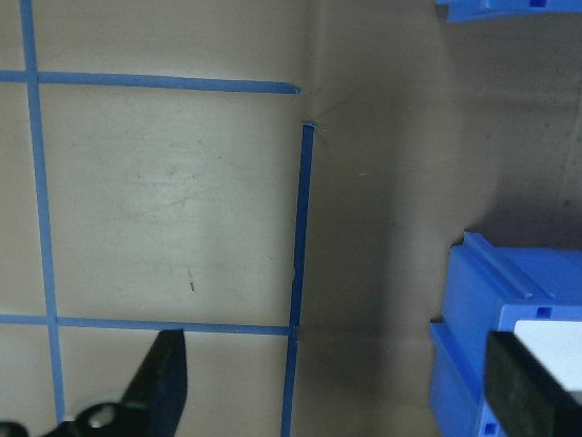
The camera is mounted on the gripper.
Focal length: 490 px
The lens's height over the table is 431 mm.
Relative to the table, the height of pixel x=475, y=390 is 112 mm.
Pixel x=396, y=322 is 0 mm above the table.
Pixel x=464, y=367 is 80 mm above the table.
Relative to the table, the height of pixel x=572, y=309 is 136 mm.
